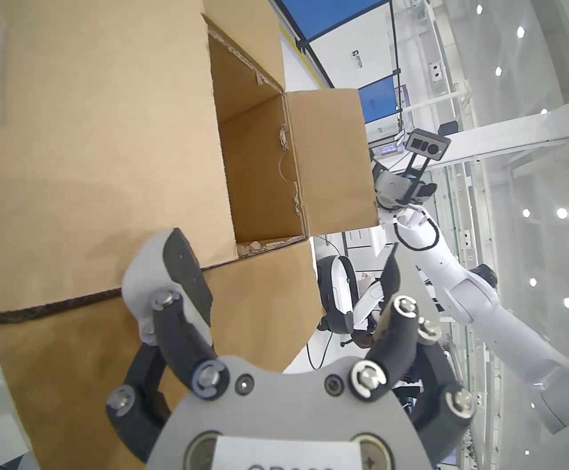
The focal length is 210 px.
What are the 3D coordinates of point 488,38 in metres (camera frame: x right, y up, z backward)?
(4.059, 4.027, -3.722)

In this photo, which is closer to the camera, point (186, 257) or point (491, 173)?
point (186, 257)

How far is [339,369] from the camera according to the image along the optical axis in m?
0.06

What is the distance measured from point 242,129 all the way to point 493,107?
6.22 meters

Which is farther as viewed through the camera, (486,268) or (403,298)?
(486,268)

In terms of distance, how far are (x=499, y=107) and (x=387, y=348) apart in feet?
20.95

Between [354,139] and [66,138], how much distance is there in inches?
13.44

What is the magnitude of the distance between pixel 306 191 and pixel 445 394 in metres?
0.30

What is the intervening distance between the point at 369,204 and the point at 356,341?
255.6cm

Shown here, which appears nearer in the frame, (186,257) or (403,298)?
(403,298)

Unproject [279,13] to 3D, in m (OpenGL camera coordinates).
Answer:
(-0.120, 2.390, -2.144)

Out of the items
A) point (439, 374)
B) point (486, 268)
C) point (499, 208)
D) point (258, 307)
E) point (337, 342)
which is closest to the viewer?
point (439, 374)

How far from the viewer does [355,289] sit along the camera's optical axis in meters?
2.13

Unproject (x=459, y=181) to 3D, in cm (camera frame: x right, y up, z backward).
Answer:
(456.6, 143.5, -556.1)

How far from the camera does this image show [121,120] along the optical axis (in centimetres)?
11.3

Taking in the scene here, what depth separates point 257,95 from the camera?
12.09 inches

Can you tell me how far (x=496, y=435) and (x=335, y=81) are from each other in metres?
8.75

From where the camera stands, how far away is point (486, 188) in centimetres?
513.2

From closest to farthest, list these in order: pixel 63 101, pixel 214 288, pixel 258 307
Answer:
pixel 63 101 → pixel 214 288 → pixel 258 307

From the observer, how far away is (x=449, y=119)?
4919 millimetres

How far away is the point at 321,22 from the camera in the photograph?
232.6 centimetres

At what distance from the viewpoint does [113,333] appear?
10.3 centimetres

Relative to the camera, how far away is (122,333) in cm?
10.6
